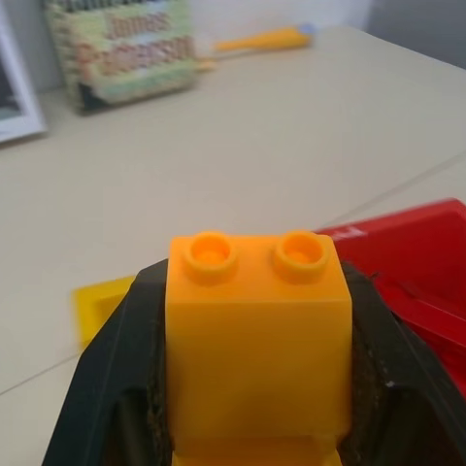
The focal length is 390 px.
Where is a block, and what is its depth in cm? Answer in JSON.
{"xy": [259, 305], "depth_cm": 6.5}
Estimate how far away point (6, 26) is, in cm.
39.6
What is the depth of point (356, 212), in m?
0.353
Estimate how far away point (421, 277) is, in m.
0.251
